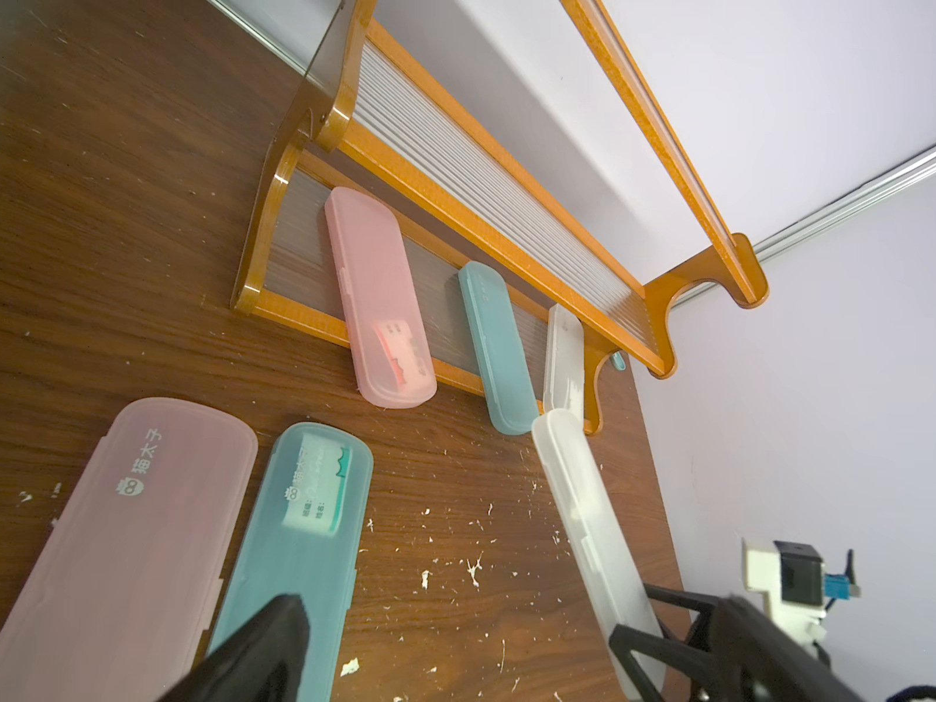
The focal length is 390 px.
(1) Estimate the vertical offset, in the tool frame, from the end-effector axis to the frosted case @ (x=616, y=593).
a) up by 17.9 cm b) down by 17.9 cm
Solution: b
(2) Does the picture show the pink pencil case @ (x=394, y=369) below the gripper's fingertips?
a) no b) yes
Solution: a
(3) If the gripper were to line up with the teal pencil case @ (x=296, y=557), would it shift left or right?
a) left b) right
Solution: a
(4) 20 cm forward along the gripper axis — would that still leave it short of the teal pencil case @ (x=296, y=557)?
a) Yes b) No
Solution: b
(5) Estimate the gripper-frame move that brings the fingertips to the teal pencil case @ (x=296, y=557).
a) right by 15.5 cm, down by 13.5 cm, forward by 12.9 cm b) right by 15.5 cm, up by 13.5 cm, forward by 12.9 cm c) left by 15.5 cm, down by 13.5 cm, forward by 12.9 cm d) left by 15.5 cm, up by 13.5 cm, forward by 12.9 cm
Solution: c
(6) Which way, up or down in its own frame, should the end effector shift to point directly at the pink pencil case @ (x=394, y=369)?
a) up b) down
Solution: b
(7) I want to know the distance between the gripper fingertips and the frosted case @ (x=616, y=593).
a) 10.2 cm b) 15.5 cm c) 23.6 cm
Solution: c
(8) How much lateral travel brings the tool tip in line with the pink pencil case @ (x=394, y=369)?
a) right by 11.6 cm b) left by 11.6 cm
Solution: b
